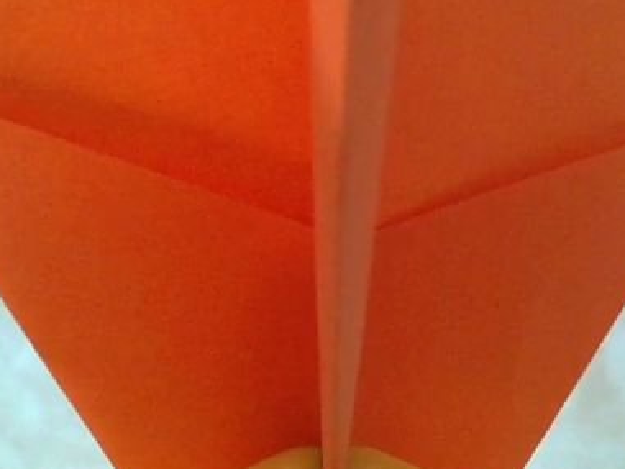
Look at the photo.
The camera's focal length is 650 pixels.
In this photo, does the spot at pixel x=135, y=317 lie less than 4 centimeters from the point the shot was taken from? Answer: no
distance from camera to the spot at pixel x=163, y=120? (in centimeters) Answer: Around 7.9 centimeters.
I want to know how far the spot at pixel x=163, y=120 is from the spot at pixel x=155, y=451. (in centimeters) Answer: It's about 5.0 centimeters.
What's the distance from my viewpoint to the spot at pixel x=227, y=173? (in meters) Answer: About 0.078 meters.
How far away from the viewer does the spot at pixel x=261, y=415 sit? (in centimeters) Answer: It's about 9.1 centimeters away.
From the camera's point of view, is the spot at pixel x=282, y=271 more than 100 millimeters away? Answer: no
